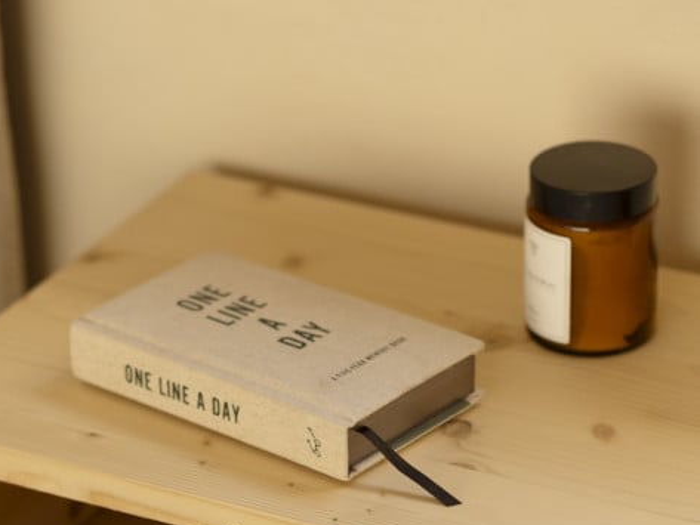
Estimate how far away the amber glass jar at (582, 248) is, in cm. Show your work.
Edges: (590, 141), (589, 355)
True span ~ 11.4 cm
Span in the image = sqrt((590 - 589)**2 + (355 - 141)**2) = 214 px
Focal length ~ 4270 px
Depth = focal length * true span / span in the image = 4270 * 11.4 / 214 = 227.5 cm
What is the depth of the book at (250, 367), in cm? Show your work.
Edges: (102, 304), (445, 421)
True span ~ 19.1 cm
Span in the image = sqrt((445 - 102)**2 + (421 - 304)**2) = 362 px
Depth = focal length * true span / span in the image = 4270 * 19.1 / 362 = 225.3 cm
